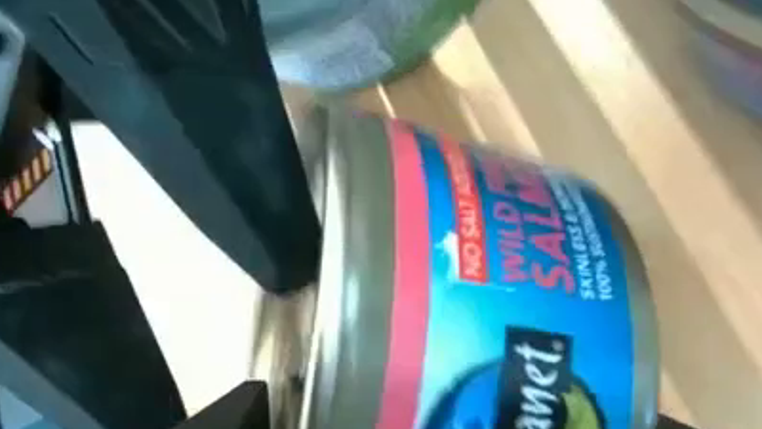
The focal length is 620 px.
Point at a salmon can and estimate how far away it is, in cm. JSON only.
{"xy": [456, 365], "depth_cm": 7.1}
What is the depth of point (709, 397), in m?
0.12
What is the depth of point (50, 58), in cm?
8.8
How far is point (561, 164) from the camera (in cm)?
14.1
